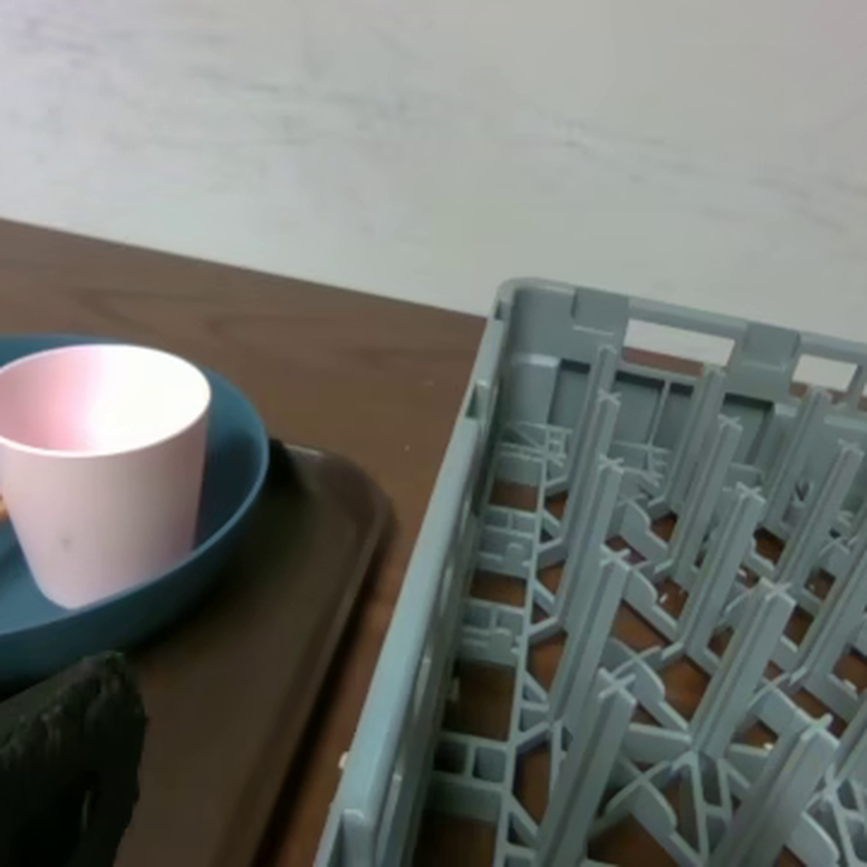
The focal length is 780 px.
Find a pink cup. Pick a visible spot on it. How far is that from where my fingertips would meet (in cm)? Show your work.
Where the fingertips would meet: at (501, 717), depth: about 9.5 cm
Pink cup: at (90, 410), depth: about 30.3 cm
Ahead = object depth - fingertip depth = 30.3 - 9.5 = 20.8 cm
Right of the fingertips: about -16.1 cm
Down from the fingertips: about -4.2 cm
Distance = sqrt(ahead^2 + right^2 + down^2) = sqrt(20.8^2 + (-16.1)^2 + (-4.2)^2) = 26.6 cm
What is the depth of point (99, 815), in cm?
8.7
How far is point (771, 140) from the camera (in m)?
0.53
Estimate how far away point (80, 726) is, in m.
0.08
